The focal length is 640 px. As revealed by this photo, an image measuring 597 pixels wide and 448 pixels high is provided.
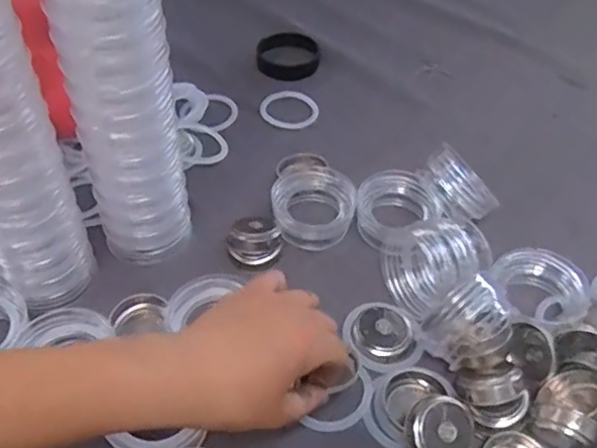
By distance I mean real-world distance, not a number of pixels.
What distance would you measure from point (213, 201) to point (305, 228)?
3.89 inches

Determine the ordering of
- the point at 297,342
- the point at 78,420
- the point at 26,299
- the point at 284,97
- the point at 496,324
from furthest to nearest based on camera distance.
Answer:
the point at 284,97 → the point at 26,299 → the point at 496,324 → the point at 297,342 → the point at 78,420

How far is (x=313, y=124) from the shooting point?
2.091ft

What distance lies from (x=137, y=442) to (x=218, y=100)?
0.375m

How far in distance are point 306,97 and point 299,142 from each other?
71 mm

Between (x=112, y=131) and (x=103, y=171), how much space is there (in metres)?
0.042

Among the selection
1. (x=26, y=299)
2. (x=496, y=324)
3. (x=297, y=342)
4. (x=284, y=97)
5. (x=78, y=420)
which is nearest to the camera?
(x=78, y=420)

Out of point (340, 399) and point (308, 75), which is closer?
point (340, 399)

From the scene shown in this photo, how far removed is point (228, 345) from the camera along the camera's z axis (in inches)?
13.27

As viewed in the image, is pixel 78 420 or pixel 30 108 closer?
pixel 78 420

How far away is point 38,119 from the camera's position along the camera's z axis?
378 mm

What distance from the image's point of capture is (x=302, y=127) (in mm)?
632

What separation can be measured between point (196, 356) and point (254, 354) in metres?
0.031

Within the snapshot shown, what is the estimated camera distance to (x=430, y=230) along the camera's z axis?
18.25 inches

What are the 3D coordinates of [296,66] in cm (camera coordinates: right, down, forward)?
(-0.2, -17.2, 69.5)

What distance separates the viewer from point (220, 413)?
1.083 ft

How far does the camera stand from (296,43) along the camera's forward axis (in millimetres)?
705

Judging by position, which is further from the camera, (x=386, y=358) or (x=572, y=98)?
(x=572, y=98)

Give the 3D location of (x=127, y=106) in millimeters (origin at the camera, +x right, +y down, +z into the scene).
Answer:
(-108, -74, 403)

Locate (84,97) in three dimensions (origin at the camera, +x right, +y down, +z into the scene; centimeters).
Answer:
(-13.8, -8.2, 41.0)

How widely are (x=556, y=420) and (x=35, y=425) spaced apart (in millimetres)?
299

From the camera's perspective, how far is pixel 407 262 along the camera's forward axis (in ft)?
1.620

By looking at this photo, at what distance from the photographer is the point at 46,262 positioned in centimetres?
44.7
